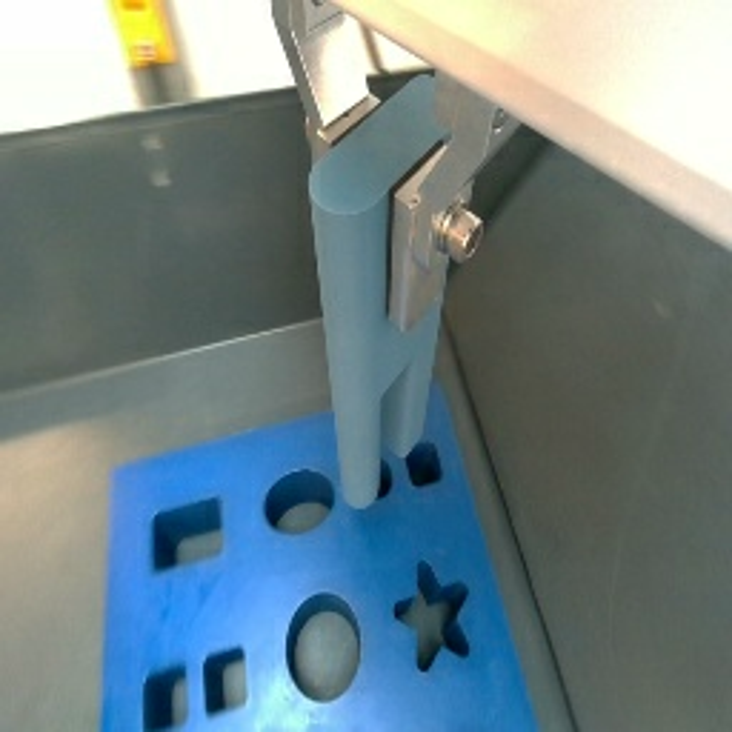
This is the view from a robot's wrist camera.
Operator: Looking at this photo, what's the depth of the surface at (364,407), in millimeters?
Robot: I'd say 172 mm.
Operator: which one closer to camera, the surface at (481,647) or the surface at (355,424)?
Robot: The surface at (355,424).
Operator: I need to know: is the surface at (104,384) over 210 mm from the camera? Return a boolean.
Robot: true
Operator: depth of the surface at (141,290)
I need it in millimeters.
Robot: About 346 mm.
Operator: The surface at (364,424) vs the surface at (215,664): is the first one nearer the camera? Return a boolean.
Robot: true
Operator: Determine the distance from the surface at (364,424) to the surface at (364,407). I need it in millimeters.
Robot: ~9 mm
